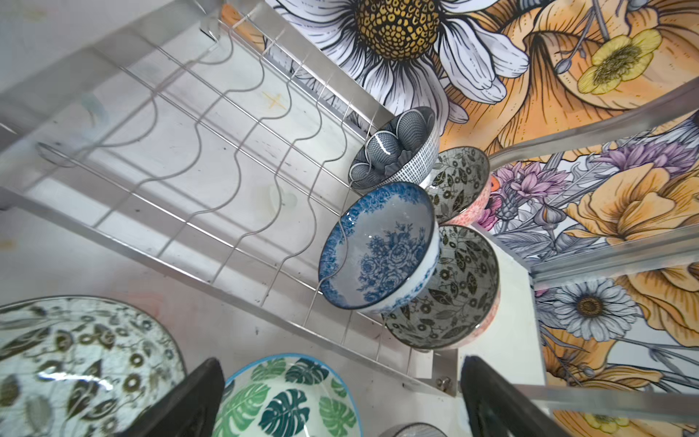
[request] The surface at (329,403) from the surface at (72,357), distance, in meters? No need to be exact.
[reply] 0.17
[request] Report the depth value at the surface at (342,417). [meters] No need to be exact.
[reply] 0.19
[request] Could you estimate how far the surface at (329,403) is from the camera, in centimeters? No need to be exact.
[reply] 19
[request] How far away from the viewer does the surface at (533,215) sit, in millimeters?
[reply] 470
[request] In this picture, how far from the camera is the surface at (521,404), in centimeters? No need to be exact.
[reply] 7
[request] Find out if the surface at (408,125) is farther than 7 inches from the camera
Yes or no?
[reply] yes
